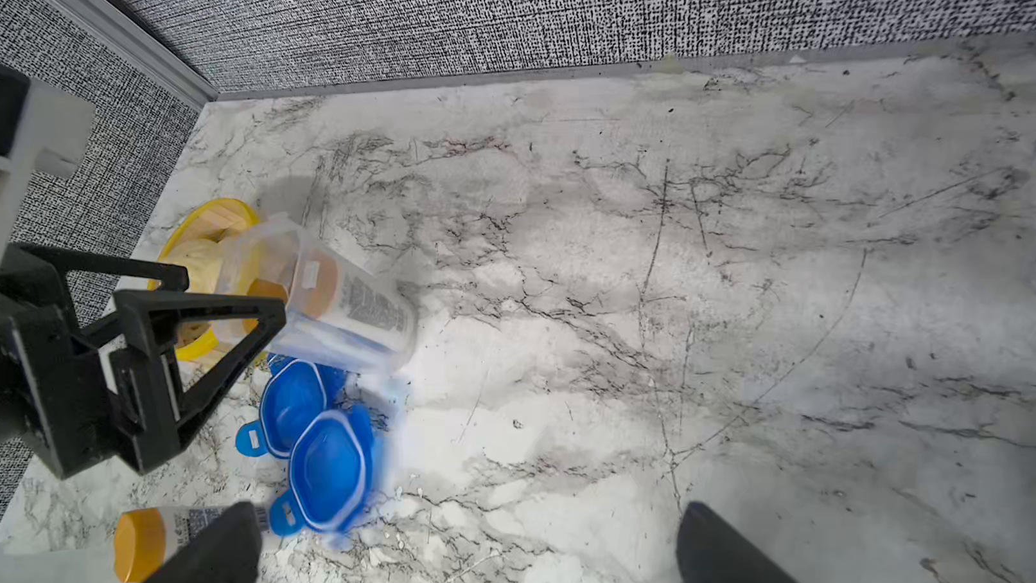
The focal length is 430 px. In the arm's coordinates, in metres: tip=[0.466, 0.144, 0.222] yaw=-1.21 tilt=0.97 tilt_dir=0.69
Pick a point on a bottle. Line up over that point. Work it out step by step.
Bottle: at (154, 531)
Going straight down, the gripper lands at: (613, 514)
Offset right in the image ≈ -0.277 m
Offset up in the image ≈ -0.015 m
Image right, in the arm's axes = (cos(yaw), sin(yaw)) = (cos(-1.21), sin(-1.21)) = (0.353, -0.936)
Image up, in the arm's axes = (-sin(yaw), cos(yaw)) = (0.936, 0.353)
Move = offset right · image right + offset up · image up = -0.277 · (0.353, -0.936) + (-0.015) · (0.936, 0.353) = (-0.112, 0.254) m
Goal = tip + move = (0.466, 0.144) + (-0.112, 0.254) = (0.354, 0.398) m
Distance to move = √((-0.112)² + 0.254²) = 0.278 m
Lined up already (within 0.02 m)? 0.278 ≥ 0.02, so no
